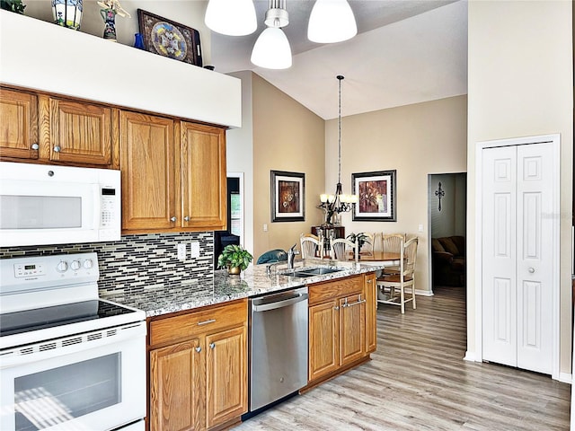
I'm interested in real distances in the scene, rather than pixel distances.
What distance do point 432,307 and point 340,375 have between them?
321cm

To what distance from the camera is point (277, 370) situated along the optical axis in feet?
10.1

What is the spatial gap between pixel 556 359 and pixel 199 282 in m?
3.10

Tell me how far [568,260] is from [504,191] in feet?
2.59

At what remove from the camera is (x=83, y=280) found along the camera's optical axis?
8.15ft

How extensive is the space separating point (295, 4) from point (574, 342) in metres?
3.77

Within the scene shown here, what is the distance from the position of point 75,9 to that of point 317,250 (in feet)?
16.7

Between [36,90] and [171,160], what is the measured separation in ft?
2.82

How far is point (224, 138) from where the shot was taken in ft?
10.3

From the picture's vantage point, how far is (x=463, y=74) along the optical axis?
6.22 metres

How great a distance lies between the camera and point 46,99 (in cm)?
221

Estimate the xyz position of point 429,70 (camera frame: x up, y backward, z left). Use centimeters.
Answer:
(213, -630, -208)

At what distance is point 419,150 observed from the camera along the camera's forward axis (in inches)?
291

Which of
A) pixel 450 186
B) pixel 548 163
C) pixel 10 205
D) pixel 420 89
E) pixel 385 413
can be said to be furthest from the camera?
pixel 450 186

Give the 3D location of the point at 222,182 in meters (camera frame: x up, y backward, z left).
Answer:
(0.24, -3.13, 0.48)

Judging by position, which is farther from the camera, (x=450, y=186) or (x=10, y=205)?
(x=450, y=186)

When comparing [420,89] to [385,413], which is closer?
[385,413]

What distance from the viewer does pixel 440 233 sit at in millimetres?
8945

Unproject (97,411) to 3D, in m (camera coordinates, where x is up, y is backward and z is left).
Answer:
(-0.94, -2.06, 0.91)

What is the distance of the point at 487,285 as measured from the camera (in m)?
4.11

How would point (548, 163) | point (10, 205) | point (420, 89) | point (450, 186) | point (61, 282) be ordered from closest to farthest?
point (10, 205) < point (61, 282) < point (548, 163) < point (420, 89) < point (450, 186)

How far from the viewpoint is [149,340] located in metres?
2.29

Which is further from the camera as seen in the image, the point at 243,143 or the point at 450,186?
the point at 450,186
